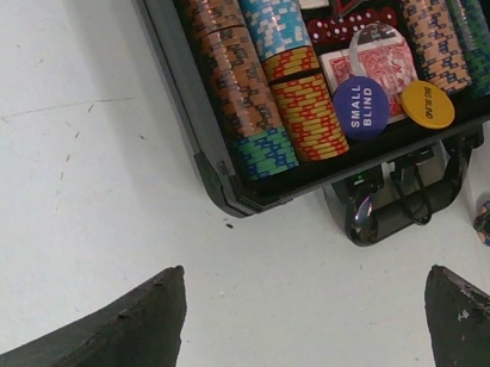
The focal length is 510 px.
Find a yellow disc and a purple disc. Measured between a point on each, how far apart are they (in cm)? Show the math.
Yellow disc: pixel (429, 110), depth ≈ 40.8 cm
Purple disc: pixel (359, 98), depth ≈ 37.9 cm
Difference in the image plane ≈ 5.9 cm
Depth difference = 40.8 − 37.9 = 2.9 cm
Straight-line distance = √(difference in the image plane² + depth difference²) = √(5.9² + 2.9²) = 6.6 cm
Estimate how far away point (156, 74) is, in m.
0.338
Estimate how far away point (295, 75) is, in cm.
34.5
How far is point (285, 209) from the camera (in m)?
0.378
